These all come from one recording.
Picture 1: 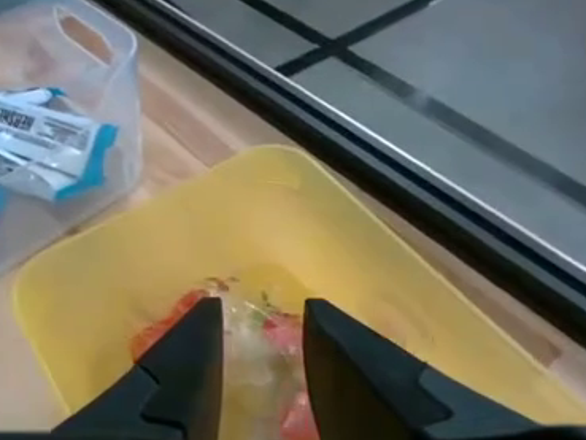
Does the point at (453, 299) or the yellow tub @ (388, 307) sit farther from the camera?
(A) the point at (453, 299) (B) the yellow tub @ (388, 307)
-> B
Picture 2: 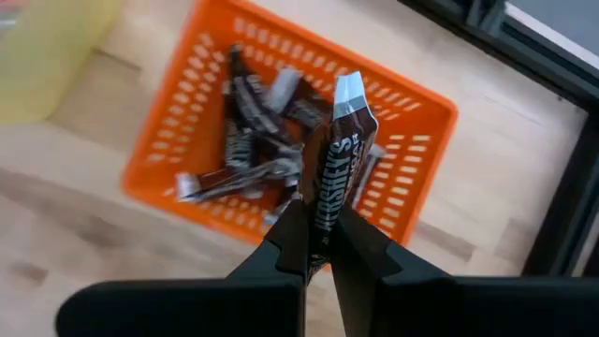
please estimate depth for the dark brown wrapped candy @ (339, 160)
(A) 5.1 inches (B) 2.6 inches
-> B
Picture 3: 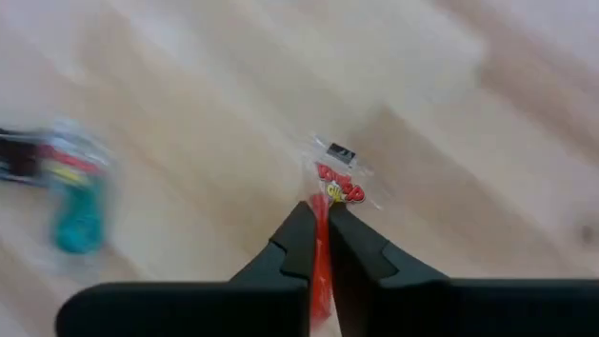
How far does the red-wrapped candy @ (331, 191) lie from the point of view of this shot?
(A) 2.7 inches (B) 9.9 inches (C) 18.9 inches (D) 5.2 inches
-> D
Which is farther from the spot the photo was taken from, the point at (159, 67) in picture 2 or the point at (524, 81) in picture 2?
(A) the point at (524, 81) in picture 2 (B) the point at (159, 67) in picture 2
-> A
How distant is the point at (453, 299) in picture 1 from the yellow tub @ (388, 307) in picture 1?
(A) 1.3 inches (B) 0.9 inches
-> A
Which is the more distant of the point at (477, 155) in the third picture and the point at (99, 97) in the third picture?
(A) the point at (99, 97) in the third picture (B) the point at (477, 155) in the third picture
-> A
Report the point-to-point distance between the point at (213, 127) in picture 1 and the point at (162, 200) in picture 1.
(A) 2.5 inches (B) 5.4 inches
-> B
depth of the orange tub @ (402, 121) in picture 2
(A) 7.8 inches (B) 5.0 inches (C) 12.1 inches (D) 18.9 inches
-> A
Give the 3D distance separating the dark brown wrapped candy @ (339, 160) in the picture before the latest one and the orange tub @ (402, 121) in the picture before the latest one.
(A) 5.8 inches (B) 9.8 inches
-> A
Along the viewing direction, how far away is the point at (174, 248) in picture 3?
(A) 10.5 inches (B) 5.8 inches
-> B
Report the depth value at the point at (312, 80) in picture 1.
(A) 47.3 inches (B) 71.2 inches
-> B
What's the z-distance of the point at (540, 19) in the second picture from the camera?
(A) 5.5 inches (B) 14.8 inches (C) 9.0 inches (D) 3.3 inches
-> C
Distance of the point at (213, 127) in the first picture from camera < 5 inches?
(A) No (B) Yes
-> A
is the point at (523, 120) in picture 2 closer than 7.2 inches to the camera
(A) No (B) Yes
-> A
